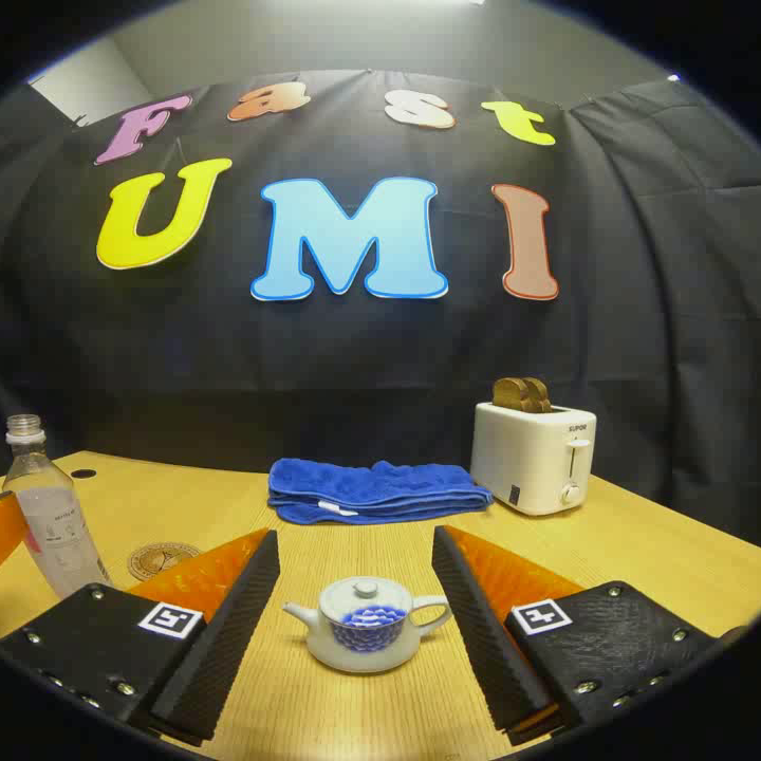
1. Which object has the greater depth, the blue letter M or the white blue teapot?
the blue letter M
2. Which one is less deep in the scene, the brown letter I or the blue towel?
the blue towel
